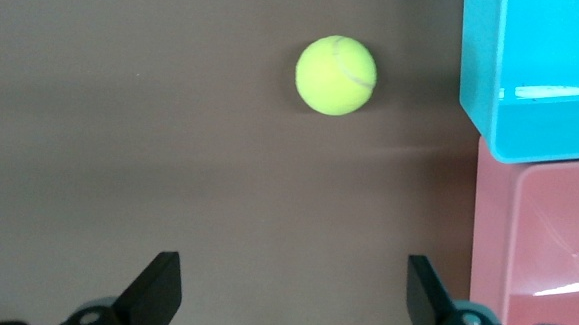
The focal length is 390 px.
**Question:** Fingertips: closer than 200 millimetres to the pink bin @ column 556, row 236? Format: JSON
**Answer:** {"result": false}

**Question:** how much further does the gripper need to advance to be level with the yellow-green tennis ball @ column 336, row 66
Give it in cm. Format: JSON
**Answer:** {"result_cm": 15.3}

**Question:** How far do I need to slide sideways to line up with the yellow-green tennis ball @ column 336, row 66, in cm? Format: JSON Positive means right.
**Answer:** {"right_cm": 2.3}

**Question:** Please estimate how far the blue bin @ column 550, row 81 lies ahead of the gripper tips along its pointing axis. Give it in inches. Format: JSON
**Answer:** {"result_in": 8.3}

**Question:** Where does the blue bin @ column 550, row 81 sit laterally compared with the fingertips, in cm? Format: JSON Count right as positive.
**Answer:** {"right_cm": 23.1}

